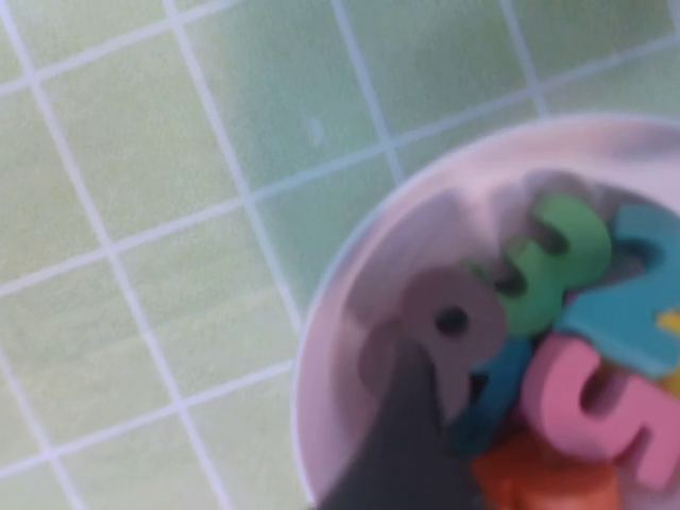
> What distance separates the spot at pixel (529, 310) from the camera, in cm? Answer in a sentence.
The distance from the camera to the spot at pixel (529, 310) is 16.6 cm.
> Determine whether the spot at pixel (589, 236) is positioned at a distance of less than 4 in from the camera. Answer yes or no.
No
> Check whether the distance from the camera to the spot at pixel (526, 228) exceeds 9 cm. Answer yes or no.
Yes
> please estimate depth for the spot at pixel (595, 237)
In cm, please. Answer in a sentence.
The spot at pixel (595, 237) sits 16.6 cm from the camera.
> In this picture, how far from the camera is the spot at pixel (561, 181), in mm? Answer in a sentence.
The spot at pixel (561, 181) has a depth from the camera of 174 mm.
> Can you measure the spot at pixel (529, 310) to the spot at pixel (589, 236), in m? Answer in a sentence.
The spot at pixel (529, 310) and the spot at pixel (589, 236) sit about 0.024 m from each other.
